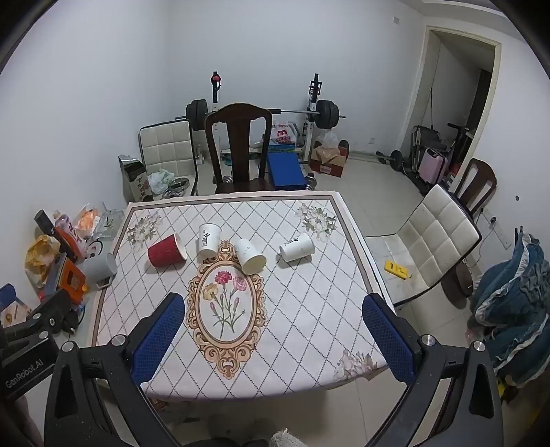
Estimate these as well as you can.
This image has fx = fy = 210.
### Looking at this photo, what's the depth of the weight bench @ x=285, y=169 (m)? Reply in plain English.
The depth is 1.87 m.

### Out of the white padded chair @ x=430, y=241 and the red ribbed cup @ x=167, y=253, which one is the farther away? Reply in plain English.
It would be the white padded chair.

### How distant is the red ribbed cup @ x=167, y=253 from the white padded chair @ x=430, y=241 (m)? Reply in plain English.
Close to 1.17 m.

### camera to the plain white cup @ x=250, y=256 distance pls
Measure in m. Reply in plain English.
The depth is 0.56 m.

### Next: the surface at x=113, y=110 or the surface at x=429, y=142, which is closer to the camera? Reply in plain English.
The surface at x=113, y=110 is the nearer one.

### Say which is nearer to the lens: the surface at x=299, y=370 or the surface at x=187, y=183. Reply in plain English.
It looks like the surface at x=299, y=370 is nearer.

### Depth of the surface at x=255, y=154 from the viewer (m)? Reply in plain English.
Close to 2.31 m.

